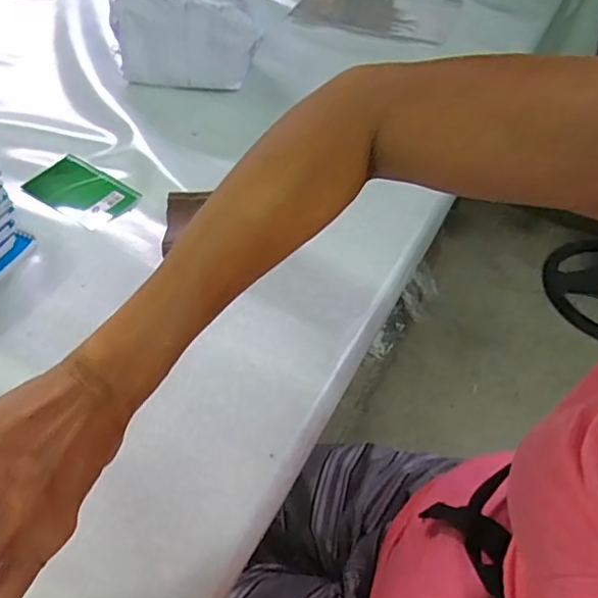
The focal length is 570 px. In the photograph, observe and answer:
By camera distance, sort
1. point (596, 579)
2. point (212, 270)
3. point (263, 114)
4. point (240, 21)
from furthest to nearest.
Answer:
point (263, 114)
point (240, 21)
point (212, 270)
point (596, 579)

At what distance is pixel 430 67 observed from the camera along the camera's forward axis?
0.331 metres

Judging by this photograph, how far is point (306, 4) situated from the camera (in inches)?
41.00

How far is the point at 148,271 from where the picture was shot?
0.569m

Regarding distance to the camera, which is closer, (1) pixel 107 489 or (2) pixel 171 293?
(2) pixel 171 293

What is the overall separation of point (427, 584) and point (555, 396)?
1.309 metres

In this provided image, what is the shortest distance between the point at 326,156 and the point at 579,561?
0.238 m

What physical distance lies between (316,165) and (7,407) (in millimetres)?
215

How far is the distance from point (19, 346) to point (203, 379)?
0.185 m

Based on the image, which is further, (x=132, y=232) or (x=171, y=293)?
(x=132, y=232)

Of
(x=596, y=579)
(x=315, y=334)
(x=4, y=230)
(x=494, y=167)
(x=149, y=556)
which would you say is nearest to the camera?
(x=596, y=579)

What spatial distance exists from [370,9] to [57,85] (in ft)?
1.837

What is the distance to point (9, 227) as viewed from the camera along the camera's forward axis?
22.91 inches

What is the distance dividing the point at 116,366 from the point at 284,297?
0.266m

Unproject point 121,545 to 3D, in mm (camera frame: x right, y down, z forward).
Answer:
(-125, 174, 385)

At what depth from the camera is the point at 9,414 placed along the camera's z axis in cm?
26.1

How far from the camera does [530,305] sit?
1816 mm

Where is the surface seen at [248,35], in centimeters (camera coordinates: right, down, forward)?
(-6.9, -34.7, 75.3)

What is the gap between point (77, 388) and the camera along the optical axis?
28.3 centimetres

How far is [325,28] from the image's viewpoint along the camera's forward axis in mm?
966

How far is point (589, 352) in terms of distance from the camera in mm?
1671

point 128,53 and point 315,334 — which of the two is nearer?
point 315,334

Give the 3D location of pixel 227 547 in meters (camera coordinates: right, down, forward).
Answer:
(-0.052, 0.177, 0.397)
